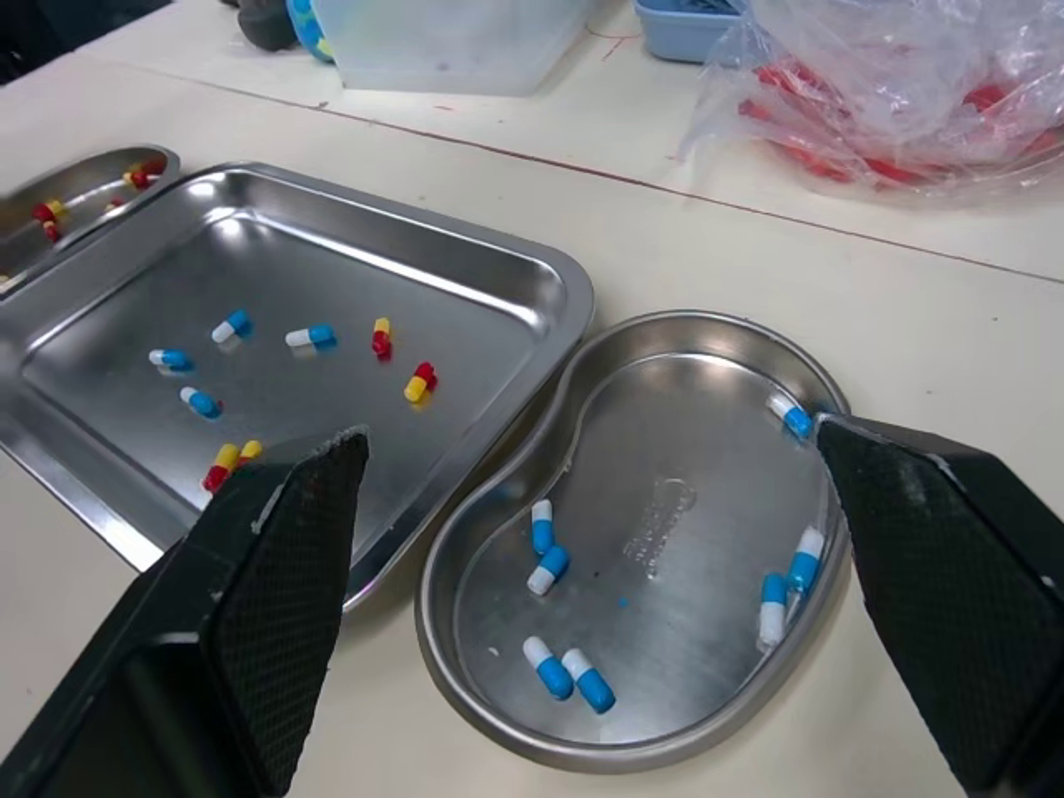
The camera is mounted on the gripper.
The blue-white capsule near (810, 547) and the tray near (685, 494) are 1.8 in apart.
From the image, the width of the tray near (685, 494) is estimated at 4.3 in.
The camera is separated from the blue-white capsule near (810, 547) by 8.1 in.
